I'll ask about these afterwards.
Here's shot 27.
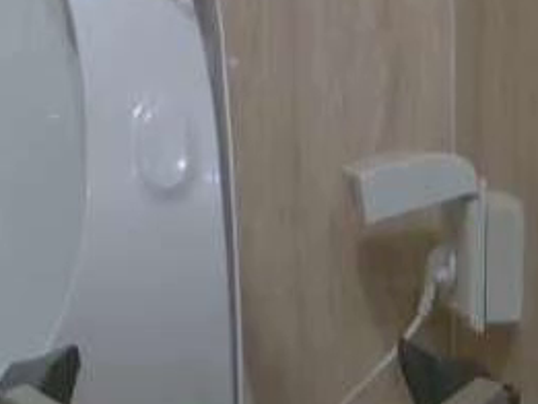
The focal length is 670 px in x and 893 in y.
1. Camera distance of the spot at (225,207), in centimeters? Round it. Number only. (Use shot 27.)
39
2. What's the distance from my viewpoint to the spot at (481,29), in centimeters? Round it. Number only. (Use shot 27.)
70
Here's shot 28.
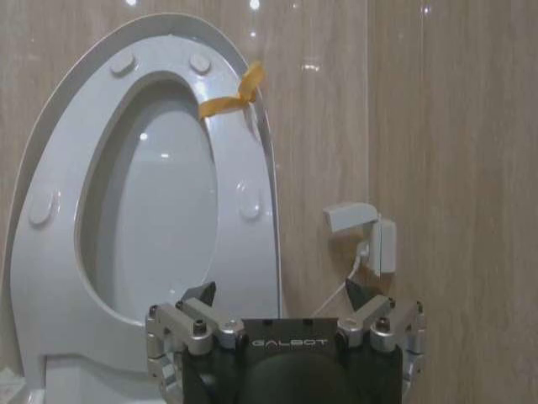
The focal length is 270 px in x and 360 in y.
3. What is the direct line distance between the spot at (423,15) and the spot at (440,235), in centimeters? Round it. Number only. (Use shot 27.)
18
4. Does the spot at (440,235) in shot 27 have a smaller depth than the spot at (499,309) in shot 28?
no
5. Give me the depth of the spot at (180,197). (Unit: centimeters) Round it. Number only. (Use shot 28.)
46
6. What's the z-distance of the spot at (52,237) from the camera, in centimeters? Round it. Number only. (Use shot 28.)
37
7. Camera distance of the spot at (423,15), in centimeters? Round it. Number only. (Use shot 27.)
73
